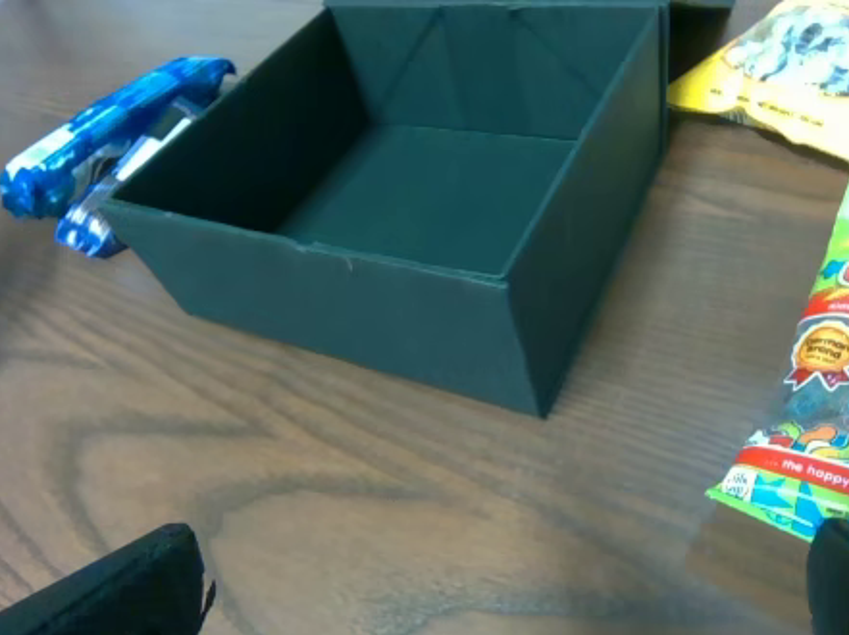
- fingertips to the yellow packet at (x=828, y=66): 331 millimetres.
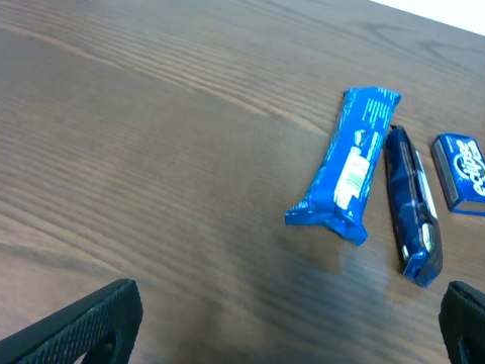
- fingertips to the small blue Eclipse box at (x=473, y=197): 228 millimetres.
